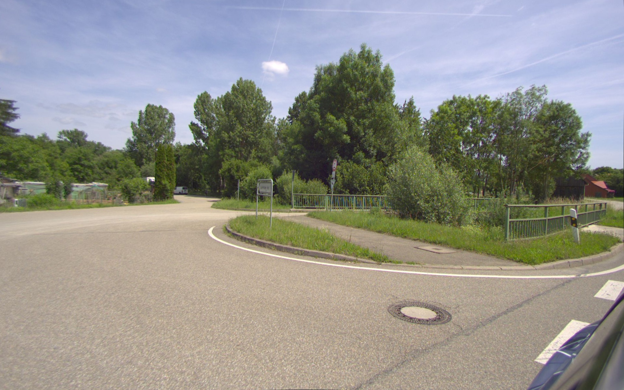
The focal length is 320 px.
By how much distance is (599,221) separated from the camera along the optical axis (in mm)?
16249

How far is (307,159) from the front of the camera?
34323 mm

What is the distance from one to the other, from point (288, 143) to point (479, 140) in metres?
20.5

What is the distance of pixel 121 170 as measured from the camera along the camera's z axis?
63.5 metres

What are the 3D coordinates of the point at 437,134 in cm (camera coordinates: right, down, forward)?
(1294, -548, 3207)

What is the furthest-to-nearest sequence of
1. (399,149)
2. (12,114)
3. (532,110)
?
(12,114), (532,110), (399,149)

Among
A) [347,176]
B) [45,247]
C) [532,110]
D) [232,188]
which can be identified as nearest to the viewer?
[45,247]

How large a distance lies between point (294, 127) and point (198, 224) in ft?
72.3

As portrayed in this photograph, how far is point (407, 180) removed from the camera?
14.9 meters

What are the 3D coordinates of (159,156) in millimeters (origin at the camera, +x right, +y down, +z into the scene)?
(-18032, -4059, 39103)

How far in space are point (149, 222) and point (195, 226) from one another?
2.42m

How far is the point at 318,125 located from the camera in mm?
29033

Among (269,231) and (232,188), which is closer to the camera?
(269,231)

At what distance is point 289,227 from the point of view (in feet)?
31.4

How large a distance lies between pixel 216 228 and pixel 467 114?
36736 mm

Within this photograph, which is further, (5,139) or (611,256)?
(5,139)

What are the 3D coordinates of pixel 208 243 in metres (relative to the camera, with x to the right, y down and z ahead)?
(-2.56, 1.29, 8.29)

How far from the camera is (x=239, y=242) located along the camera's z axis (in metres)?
8.39

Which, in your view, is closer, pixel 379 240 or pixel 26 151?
pixel 379 240

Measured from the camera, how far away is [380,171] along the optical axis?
2514 cm

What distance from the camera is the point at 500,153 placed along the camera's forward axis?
3280cm

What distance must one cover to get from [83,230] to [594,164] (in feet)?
161

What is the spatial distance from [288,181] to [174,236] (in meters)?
16.7
